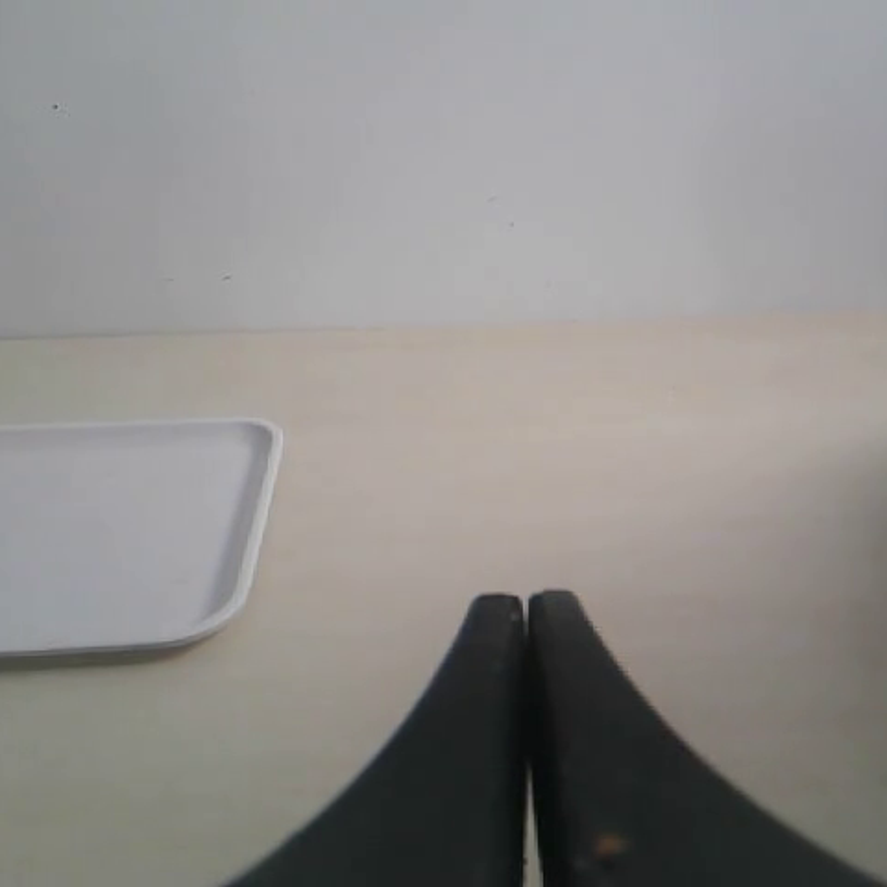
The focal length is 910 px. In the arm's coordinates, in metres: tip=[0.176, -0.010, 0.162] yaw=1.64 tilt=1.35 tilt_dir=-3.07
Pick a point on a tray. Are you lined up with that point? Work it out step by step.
Tray: at (76, 536)
Spot straight below the gripper: below the image
Offset right in the image ≈ -0.207 m
Offset up in the image ≈ 0.266 m
Image right, in the arm's axes = (cos(yaw), sin(yaw)) = (cos(1.64), sin(1.64)) = (-0.069, 0.998)
Image up, in the arm's axes = (-sin(yaw), cos(yaw)) = (-0.998, -0.069)
Move = offset right · image right + offset up · image up = -0.207 · (-0.069, 0.998) + 0.266 · (-0.998, -0.069) = (-0.251, -0.225) m
Target = tip + move = (0.176, -0.010) + (-0.251, -0.225) = (-0.075, -0.235) m
Distance to move = √((-0.251)² + (-0.225)²) = 0.337 m
Lined up (within 0.02 m)? 0.337 ≥ 0.02, so no
